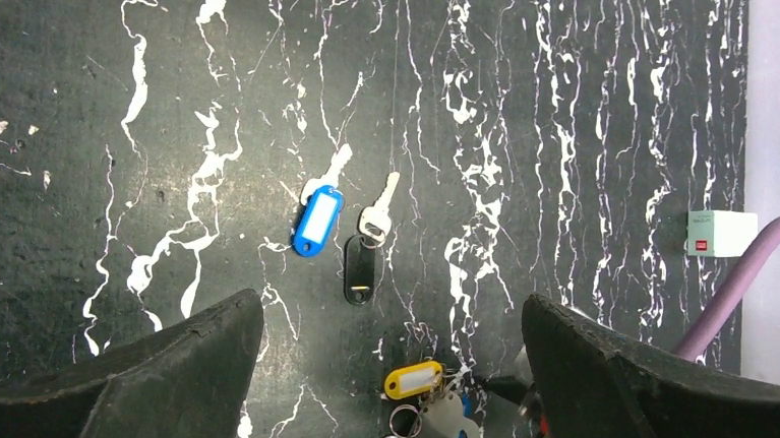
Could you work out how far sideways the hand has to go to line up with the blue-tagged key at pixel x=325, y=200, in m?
Left: 0.044 metres
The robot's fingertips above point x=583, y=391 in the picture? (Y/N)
Y
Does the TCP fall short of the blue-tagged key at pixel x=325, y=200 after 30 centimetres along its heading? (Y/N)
N
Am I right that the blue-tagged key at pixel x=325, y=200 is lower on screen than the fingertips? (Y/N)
N
